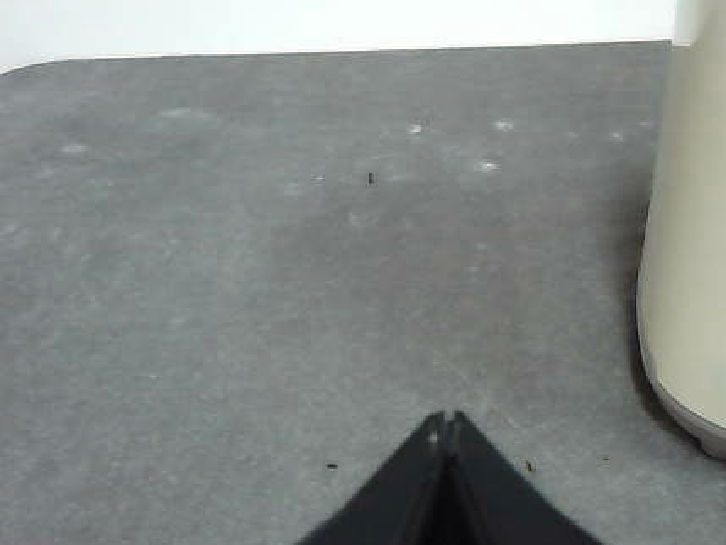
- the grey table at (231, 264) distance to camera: 40.8 cm
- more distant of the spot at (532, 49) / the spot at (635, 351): The spot at (532, 49)
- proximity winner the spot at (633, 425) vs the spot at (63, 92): The spot at (633, 425)
